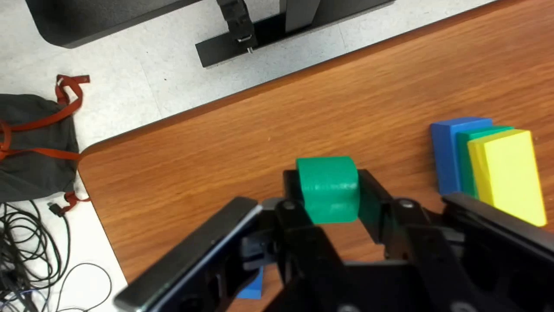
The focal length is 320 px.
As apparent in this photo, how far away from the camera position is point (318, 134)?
0.813 ft

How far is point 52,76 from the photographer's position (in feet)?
3.167

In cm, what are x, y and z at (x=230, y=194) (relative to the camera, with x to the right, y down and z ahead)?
(-3.7, 3.0, 25.4)

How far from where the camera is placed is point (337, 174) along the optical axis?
0.520ft

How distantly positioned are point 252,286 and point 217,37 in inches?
33.07

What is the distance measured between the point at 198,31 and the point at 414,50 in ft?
2.738

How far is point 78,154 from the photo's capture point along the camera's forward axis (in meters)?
0.998

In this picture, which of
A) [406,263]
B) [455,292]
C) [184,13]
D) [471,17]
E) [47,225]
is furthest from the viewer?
[47,225]

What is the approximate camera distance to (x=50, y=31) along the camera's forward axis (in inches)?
10.36

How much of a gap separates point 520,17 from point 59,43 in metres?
0.364

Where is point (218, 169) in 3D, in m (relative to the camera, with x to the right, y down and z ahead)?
(-0.046, 0.010, 0.251)

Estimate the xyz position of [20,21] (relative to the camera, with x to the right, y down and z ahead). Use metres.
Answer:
(-0.758, -0.400, 0.940)

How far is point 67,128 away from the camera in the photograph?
969mm

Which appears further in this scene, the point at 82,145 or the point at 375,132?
the point at 82,145

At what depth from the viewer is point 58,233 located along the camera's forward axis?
40.79 inches

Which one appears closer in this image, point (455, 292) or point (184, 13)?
point (455, 292)

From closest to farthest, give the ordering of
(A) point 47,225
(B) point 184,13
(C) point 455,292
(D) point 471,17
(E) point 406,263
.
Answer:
(C) point 455,292 → (E) point 406,263 → (D) point 471,17 → (B) point 184,13 → (A) point 47,225

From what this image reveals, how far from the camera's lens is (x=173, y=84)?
3.189ft

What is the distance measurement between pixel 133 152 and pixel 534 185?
27.5 centimetres

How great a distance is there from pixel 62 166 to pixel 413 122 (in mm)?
1020

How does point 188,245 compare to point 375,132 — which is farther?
point 375,132

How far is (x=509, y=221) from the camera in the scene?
11.6 centimetres

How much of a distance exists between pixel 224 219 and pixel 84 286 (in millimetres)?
1213
